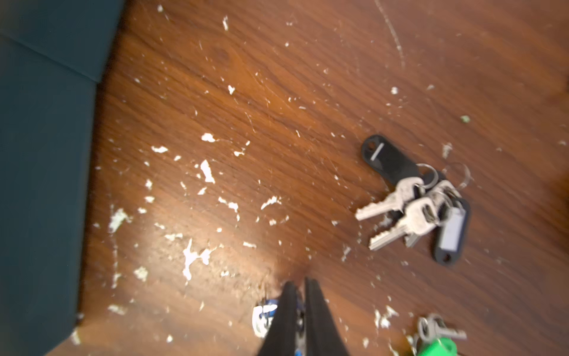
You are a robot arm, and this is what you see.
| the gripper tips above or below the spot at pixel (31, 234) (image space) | below |
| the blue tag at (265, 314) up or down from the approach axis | down |
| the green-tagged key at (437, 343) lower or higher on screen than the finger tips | lower |
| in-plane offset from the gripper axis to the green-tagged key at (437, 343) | right: 111 mm, then down: 80 mm |
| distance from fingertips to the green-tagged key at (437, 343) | 138 mm |
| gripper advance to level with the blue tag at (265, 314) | 25 mm |
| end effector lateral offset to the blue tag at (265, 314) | left: 17 mm |
